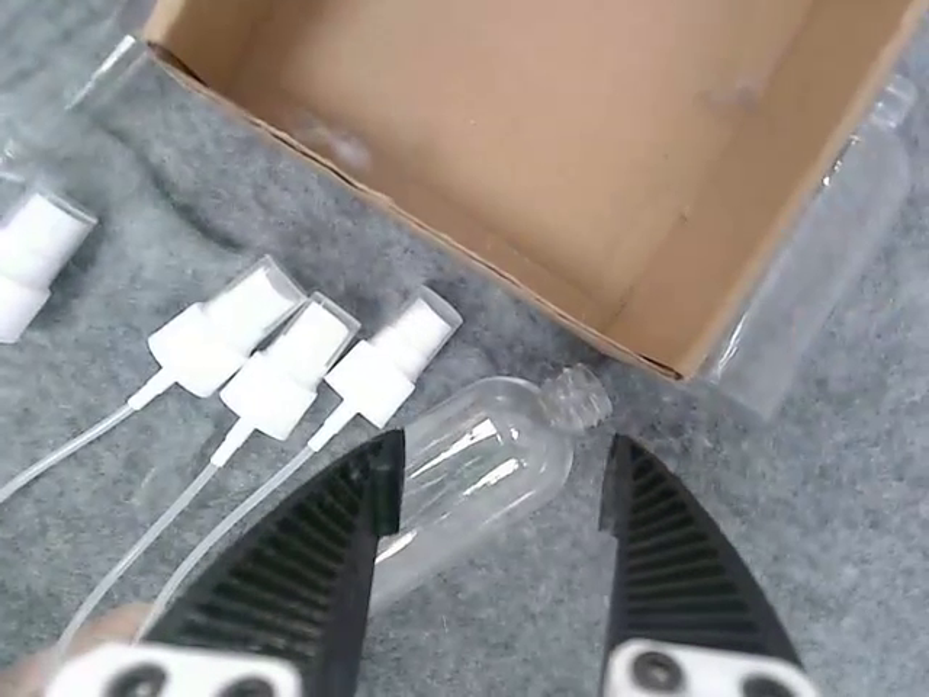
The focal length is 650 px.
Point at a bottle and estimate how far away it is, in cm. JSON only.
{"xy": [491, 453], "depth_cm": 21.9}
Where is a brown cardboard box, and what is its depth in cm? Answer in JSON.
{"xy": [617, 156], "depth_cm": 21.3}
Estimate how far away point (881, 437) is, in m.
0.245
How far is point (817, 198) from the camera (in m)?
0.227
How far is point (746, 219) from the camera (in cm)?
18.1
